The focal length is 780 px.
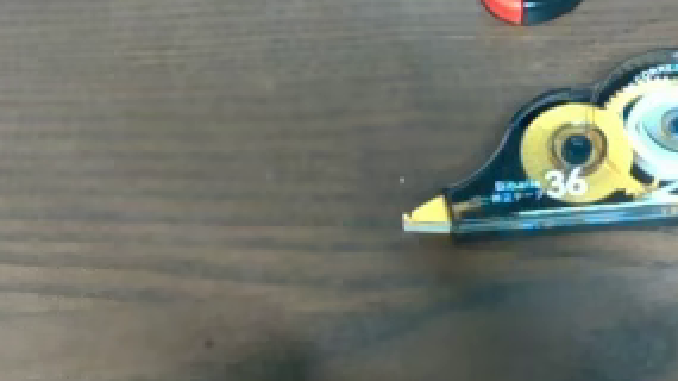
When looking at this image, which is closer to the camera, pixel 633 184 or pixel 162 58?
pixel 633 184

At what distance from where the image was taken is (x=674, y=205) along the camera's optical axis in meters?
0.20

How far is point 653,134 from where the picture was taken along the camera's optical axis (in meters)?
0.21

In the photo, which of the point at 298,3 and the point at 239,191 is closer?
the point at 239,191

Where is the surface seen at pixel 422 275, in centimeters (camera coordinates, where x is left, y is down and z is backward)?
(-2.4, 2.4, -21.7)

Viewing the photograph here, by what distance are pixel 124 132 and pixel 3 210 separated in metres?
0.04

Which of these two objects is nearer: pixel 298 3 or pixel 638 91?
pixel 638 91

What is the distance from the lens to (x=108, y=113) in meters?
0.27

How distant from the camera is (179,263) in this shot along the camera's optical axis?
0.23 m

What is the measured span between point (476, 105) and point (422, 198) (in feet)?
0.12

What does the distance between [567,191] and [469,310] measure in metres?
0.04

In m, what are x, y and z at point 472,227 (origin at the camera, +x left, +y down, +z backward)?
(-0.038, 0.010, -0.213)

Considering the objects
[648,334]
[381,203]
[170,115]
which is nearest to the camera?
[648,334]

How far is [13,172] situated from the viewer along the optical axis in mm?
259

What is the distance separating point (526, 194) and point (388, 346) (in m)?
0.06

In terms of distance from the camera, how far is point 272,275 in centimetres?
22.4

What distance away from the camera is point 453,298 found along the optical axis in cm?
21.1

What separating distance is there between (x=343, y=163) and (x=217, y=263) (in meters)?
0.05

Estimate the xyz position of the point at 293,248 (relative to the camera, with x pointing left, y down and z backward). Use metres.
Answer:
(0.012, 0.017, -0.228)

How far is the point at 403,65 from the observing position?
258 millimetres

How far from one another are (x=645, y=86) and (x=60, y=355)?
18.1cm

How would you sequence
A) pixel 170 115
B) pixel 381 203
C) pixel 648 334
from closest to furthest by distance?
pixel 648 334 < pixel 381 203 < pixel 170 115

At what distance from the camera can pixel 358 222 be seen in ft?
0.75
